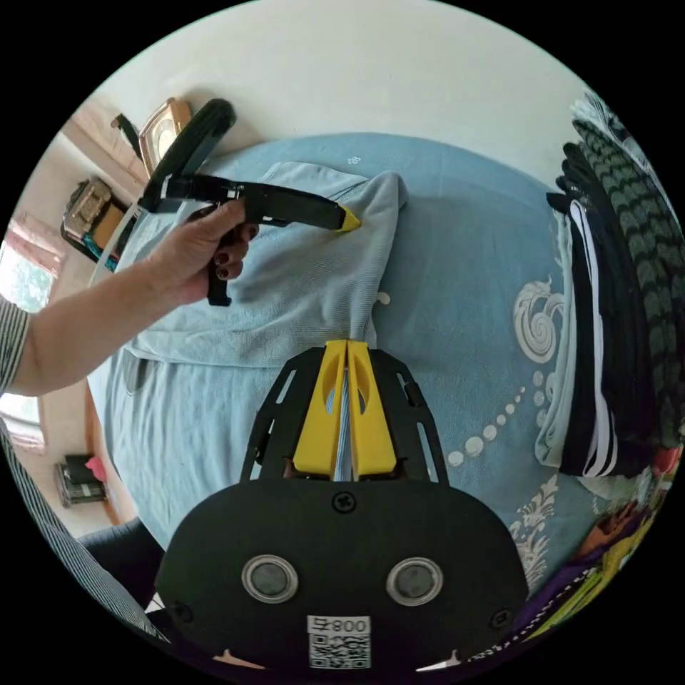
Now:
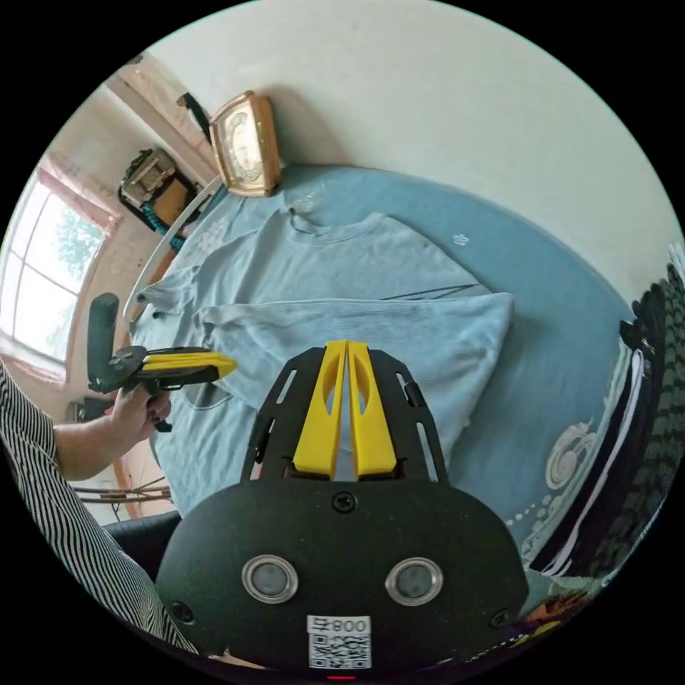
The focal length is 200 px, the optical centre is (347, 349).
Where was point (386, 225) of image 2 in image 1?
[285, 167]
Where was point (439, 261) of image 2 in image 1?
[332, 177]
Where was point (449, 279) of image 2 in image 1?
[341, 185]
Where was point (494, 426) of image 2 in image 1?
[424, 292]
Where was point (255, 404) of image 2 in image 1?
[175, 358]
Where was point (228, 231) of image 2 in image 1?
[157, 228]
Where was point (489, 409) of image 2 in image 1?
[412, 276]
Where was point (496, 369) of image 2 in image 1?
[407, 238]
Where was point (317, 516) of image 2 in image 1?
on the gripper
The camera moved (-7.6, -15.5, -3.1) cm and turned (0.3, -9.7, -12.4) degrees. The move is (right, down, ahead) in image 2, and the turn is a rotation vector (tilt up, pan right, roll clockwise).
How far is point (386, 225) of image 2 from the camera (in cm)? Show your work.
In image 1: (285, 167)
Lens distortion: too large to triangulate
Depth ≈ 36.8 cm
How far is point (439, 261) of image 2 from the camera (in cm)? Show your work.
In image 1: (332, 177)
Lens distortion: too large to triangulate
Depth ≈ 32.0 cm
